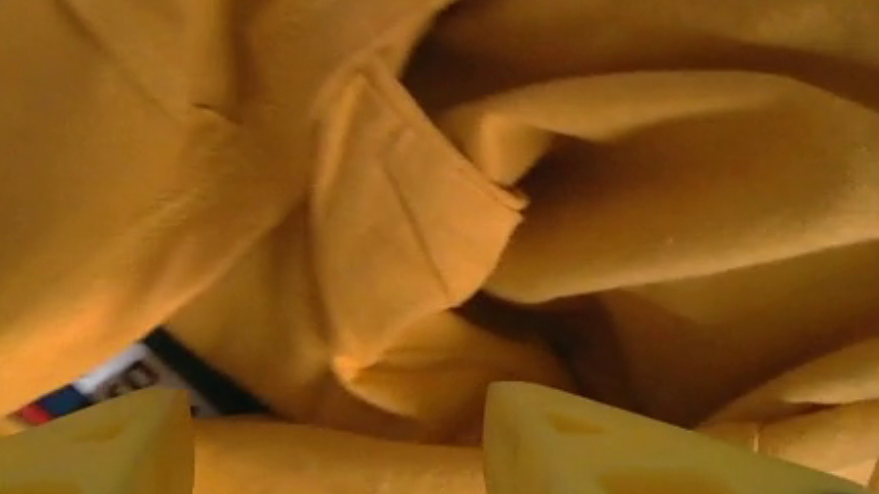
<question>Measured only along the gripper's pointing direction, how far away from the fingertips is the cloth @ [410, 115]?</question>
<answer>2.2in</answer>
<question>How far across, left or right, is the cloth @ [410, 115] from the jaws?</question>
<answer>0.5in to the right</answer>
